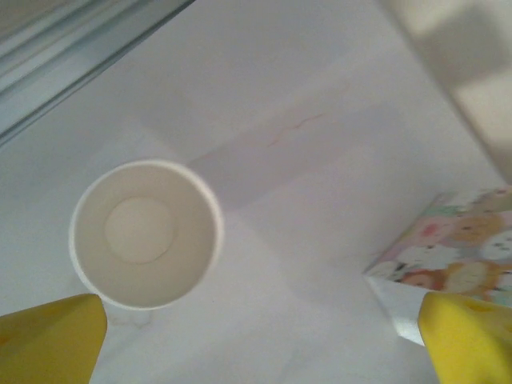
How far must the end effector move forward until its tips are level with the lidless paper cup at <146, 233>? Roughly 19.8 centimetres
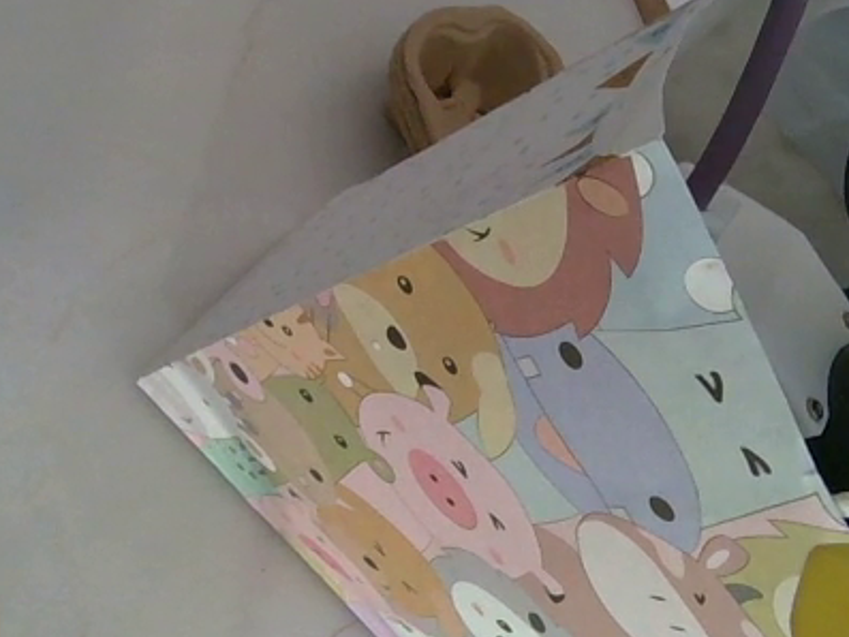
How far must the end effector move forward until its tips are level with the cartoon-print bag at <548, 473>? Roughly 9.0 centimetres
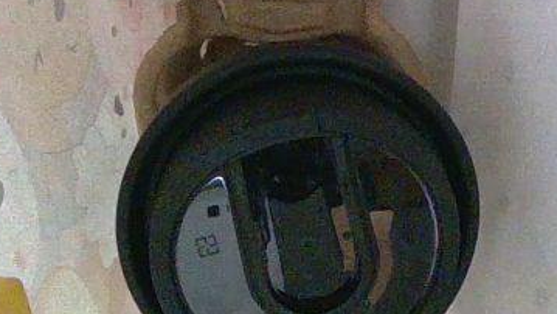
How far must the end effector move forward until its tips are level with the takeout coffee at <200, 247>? Roughly 3.3 centimetres
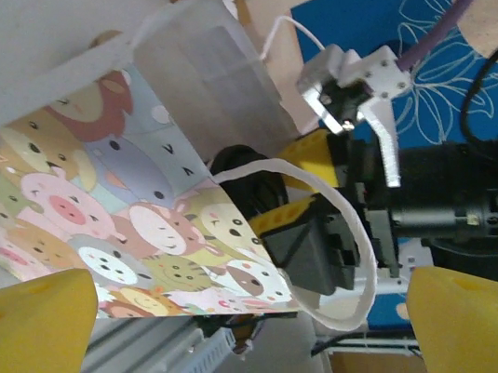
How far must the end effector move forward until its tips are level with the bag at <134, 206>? Roughly 10.1 centimetres
